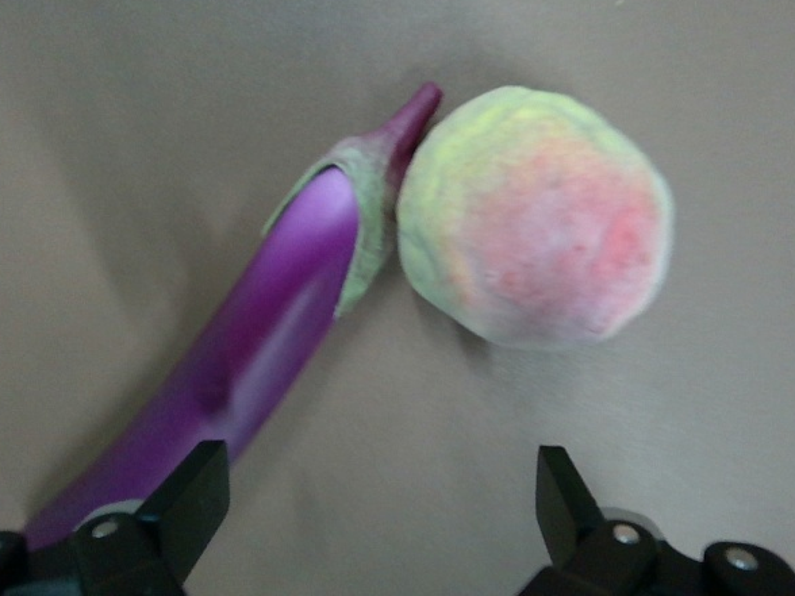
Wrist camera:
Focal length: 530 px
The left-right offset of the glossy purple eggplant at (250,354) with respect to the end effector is 0.042 m left.
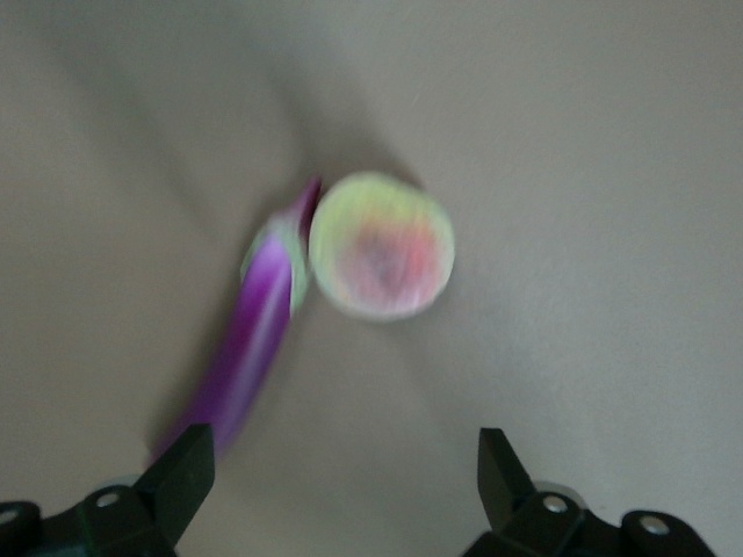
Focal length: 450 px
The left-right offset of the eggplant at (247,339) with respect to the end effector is 0.064 m left.
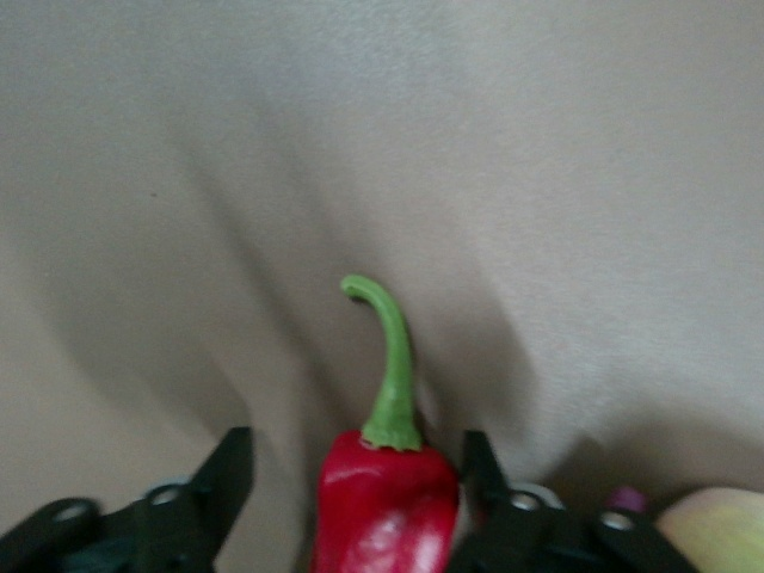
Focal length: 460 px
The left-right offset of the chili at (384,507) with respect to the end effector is 0.010 m right.
